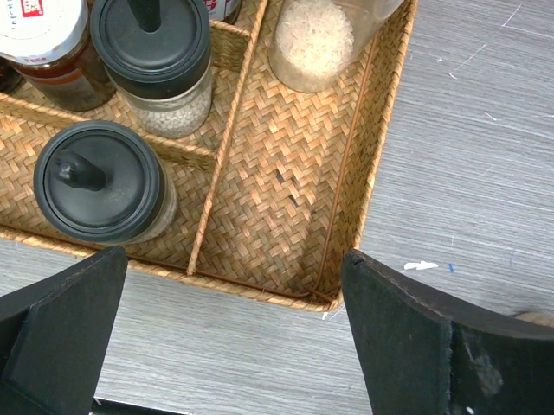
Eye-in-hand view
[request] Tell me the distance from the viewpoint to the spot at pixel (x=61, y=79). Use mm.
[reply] About 221 mm from the camera.
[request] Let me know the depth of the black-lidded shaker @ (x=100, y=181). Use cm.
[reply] About 16.4 cm.
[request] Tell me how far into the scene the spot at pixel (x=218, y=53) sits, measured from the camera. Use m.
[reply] The spot at pixel (x=218, y=53) sits about 0.279 m away.
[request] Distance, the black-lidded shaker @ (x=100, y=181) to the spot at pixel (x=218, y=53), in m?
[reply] Looks like 0.159 m.
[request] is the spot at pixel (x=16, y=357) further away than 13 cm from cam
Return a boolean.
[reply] False
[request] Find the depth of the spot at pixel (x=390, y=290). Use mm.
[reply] The camera is 105 mm from the spot at pixel (x=390, y=290).
